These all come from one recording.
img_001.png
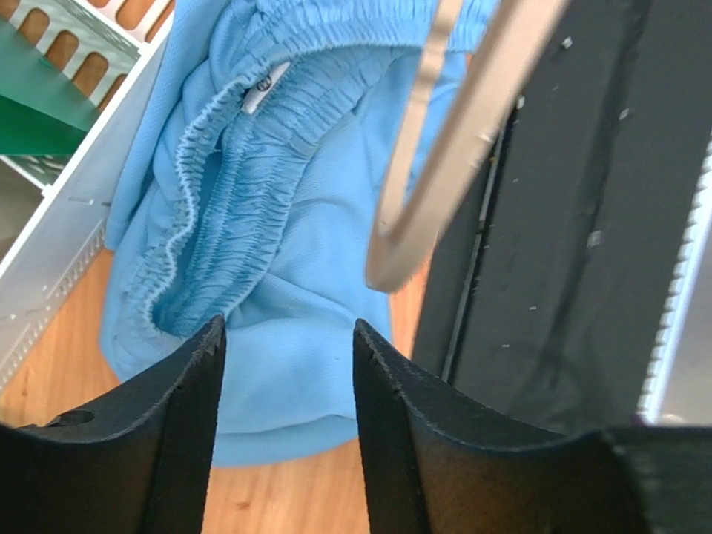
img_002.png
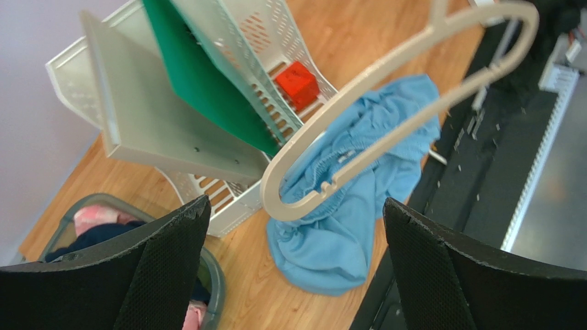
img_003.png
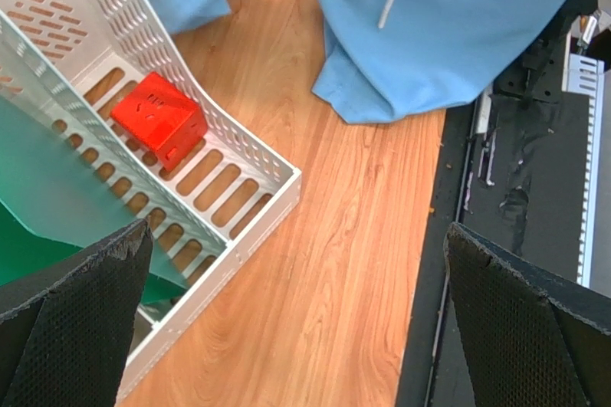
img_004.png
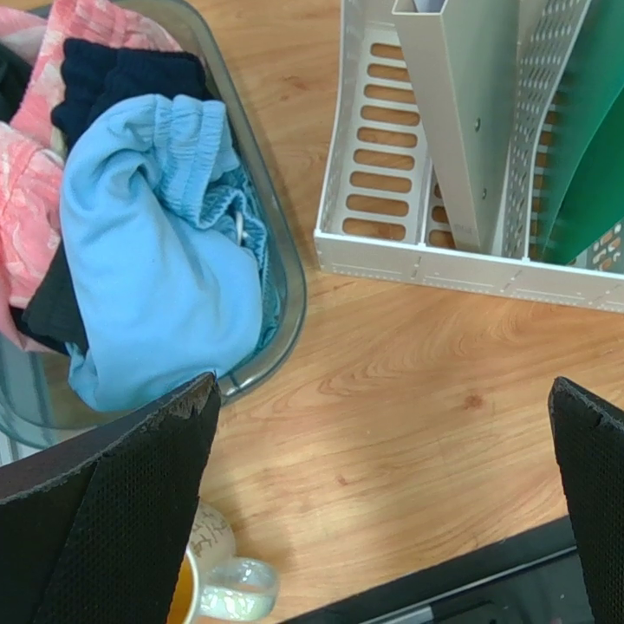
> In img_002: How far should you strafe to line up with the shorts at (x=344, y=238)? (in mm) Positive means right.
+73
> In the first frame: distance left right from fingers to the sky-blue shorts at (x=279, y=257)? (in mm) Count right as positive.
-7
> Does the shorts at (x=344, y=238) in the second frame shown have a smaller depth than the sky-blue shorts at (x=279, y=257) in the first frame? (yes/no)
no
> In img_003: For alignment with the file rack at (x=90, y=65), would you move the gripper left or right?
left
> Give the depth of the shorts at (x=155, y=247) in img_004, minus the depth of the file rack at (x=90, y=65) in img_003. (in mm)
-156
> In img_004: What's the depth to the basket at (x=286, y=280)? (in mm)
423
